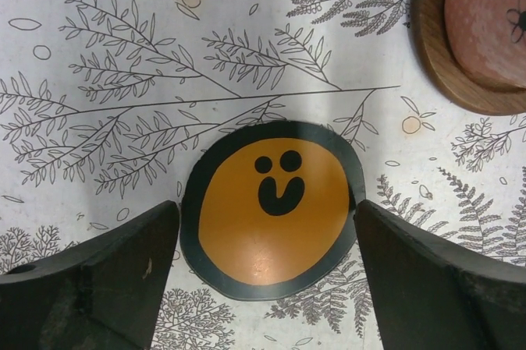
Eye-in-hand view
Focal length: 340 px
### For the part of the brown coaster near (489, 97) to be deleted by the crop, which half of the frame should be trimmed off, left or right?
right

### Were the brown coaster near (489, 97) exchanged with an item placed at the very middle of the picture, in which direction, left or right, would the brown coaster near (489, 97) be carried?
left

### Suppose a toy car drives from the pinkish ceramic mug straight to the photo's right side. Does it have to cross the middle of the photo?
no

